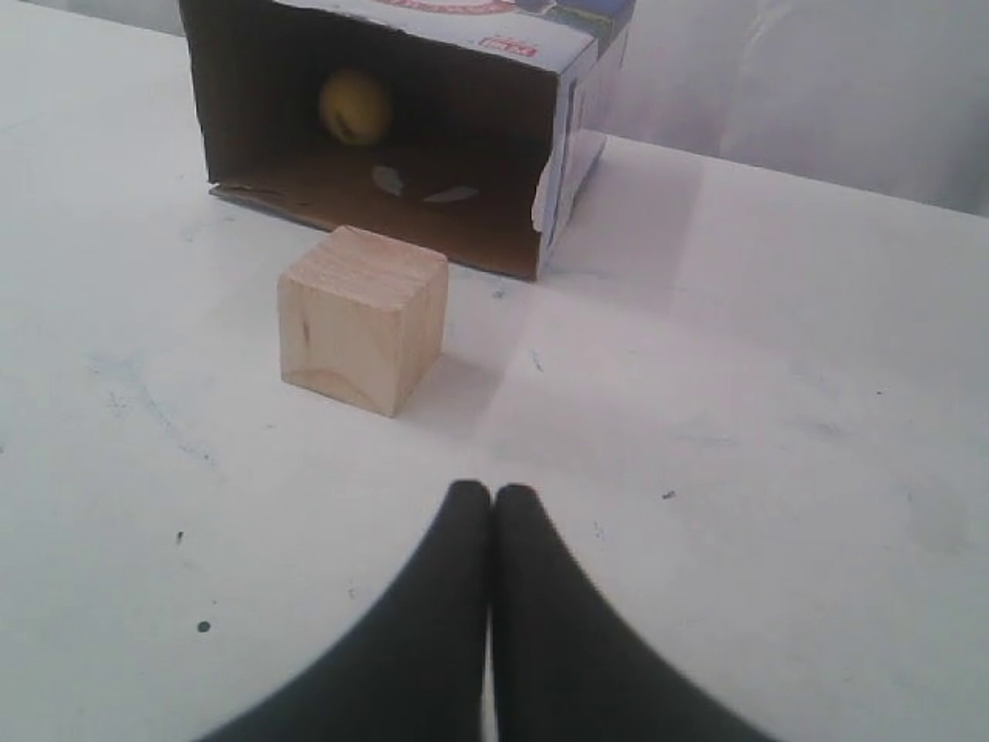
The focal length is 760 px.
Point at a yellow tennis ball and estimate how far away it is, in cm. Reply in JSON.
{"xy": [356, 101], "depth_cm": 57.5}
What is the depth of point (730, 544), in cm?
32.1
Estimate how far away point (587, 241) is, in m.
0.523
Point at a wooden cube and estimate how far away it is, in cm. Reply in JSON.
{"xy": [362, 302], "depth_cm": 32.9}
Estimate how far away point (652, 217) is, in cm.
56.7
